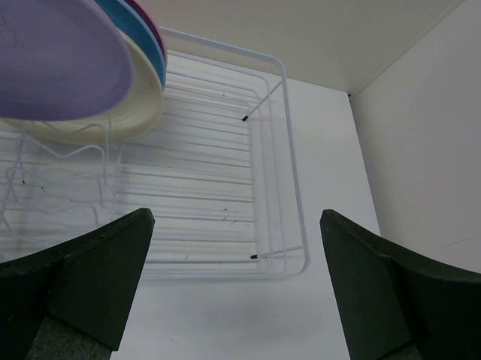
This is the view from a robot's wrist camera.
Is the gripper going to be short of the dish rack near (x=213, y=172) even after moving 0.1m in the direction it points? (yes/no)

yes

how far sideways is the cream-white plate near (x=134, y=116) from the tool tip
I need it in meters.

left by 0.133

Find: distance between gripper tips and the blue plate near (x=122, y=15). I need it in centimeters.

24.0

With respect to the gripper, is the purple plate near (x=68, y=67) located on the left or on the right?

left

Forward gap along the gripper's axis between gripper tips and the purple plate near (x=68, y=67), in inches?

6.0

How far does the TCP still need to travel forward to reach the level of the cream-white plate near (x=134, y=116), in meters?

0.206

